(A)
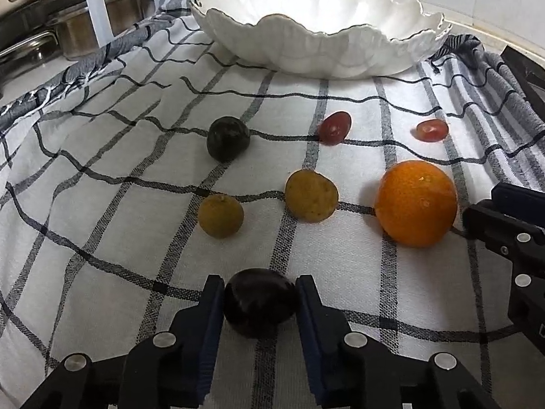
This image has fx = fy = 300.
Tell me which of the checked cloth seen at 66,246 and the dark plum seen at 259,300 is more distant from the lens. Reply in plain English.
Of the pair the checked cloth seen at 66,246 and the dark plum seen at 259,300, the one farther out is the checked cloth.
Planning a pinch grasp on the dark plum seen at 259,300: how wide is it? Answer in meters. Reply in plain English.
The width across the dark plum seen at 259,300 works out to 0.028 m.
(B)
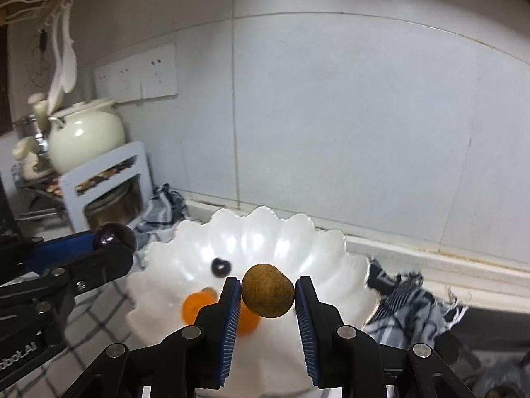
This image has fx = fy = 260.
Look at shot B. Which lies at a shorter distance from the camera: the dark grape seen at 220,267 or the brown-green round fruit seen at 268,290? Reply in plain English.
Of the dark grape seen at 220,267 and the brown-green round fruit seen at 268,290, the lower depth value goes to the brown-green round fruit.
